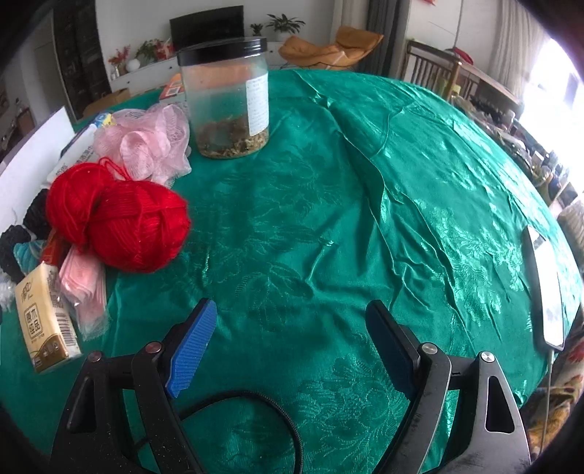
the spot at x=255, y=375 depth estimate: 4.1 inches
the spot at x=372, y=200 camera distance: 6.8 inches
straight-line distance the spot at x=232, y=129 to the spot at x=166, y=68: 111.2 inches
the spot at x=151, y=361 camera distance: 2.3 inches
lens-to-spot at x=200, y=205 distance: 6.8 inches
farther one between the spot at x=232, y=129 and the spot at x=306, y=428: The spot at x=232, y=129
